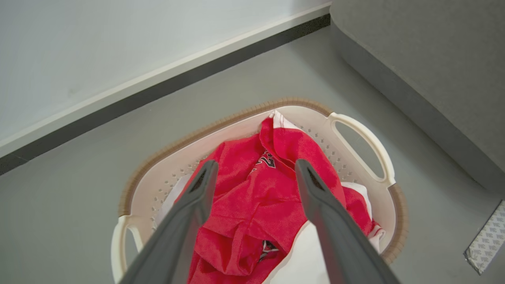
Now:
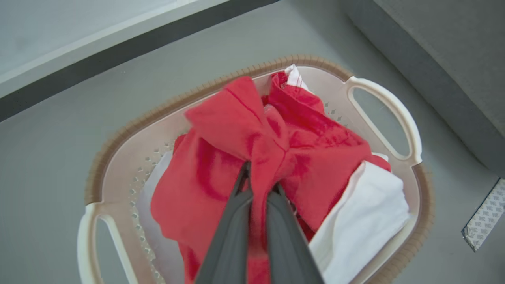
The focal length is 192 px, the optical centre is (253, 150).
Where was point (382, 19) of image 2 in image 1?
[368, 59]
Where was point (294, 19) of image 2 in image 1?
[294, 61]
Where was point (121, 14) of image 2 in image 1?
[151, 66]
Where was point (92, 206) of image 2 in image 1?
[123, 217]
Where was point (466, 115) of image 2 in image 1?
[454, 140]
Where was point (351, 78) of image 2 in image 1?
[331, 114]
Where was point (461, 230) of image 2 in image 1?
[463, 252]
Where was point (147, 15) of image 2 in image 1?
[171, 65]
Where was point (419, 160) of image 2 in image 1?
[392, 181]
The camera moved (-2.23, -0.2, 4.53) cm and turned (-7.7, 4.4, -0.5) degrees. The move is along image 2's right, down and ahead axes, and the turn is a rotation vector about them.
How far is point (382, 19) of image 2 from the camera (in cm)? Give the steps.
Same point in image 1: (368, 59)
Lens distortion: too large to triangulate
Estimated depth: about 33.4 cm
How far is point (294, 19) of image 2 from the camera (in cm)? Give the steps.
Same point in image 1: (294, 61)
Lens distortion: small
With the camera's turn undone = (294, 61) rotated by (7.7, -4.4, 0.5) degrees = (282, 29)
Shift in x = 282 - 294 = -12 px
Pixels from centre = 282 - 253 = 29 px
Depth = (focal length * move right - pixels from centre * move ahead) / shift = (192 * (-2.23) - 29 * 4.53) / (-12) = (-428.16 - 131.37) / (-12) = -559.53 / (-12) = 46.6 cm
